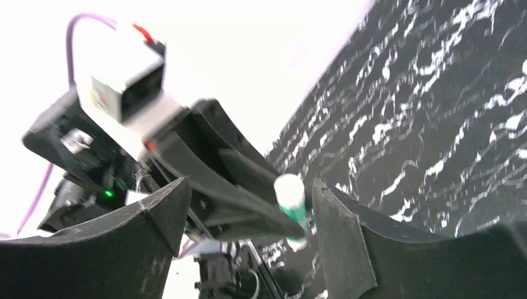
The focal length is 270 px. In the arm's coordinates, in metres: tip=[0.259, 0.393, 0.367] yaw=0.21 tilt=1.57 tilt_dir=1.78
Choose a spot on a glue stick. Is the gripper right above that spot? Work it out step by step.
Glue stick: at (288, 183)
Going straight down, the gripper lands at: (450, 289)
Error right in the picture ~ -0.008 m
Error up in the picture ~ 0.024 m
Picture right, in the arm's axes = (cos(yaw), sin(yaw)) = (cos(0.21), sin(0.21)) = (0.978, 0.208)
Picture up, in the arm's axes = (-sin(yaw), cos(yaw)) = (-0.208, 0.978)
Move = error right * picture right + error up * picture up = -0.008 * (0.978, 0.208) + 0.024 * (-0.208, 0.978) = (-0.013, 0.022) m
New position = tip + move = (0.259, 0.393) + (-0.013, 0.022) = (0.246, 0.415) m
Length of the move = sqrt((-0.013)**2 + 0.022**2) = 0.026 m
Lined up (within 0.02 m)? 0.026 >= 0.02, so no
